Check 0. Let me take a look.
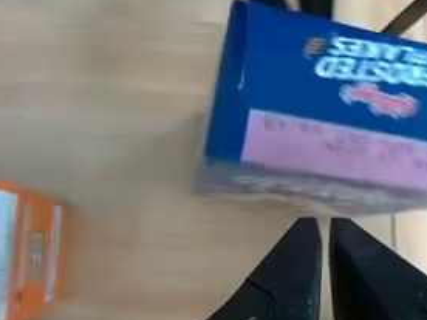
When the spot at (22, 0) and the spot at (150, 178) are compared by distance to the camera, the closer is the spot at (150, 178).
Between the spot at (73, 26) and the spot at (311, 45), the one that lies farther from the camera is the spot at (73, 26).
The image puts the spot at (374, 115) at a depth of 4.8 inches.
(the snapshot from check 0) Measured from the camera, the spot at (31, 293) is 6.9 inches away.
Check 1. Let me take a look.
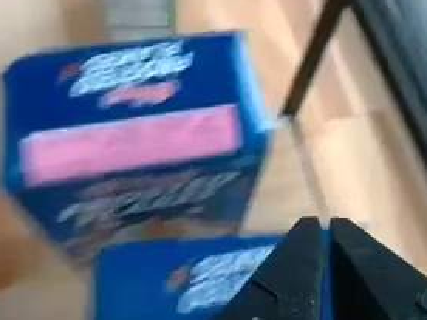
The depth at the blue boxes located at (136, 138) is 5.5 inches.
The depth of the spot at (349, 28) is 14.7 inches.
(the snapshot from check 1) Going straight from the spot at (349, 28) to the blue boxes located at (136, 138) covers 11.0 inches.
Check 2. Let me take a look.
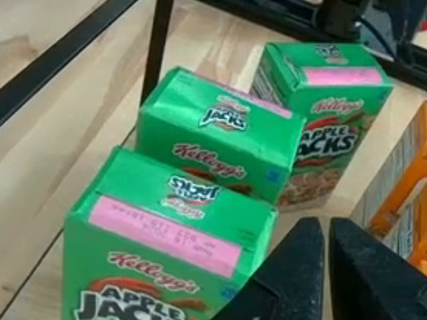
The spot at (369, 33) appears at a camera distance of 25.2 inches.
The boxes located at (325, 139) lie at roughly 12.5 inches from the camera.
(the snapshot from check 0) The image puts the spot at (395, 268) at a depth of 3.0 inches.
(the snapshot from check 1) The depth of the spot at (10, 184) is 5.4 inches.
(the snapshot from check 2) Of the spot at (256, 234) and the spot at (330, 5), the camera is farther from the spot at (330, 5).
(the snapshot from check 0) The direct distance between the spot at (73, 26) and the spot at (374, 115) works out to 6.7 inches.
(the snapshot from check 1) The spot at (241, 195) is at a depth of 7.0 inches.
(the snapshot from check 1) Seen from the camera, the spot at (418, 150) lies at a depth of 13.1 inches.
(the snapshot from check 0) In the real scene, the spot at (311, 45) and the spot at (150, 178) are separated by 5.1 inches, point to point.
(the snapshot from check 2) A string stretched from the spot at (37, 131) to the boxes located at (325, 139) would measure 9.4 inches.
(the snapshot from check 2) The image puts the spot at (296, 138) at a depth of 9.4 inches.
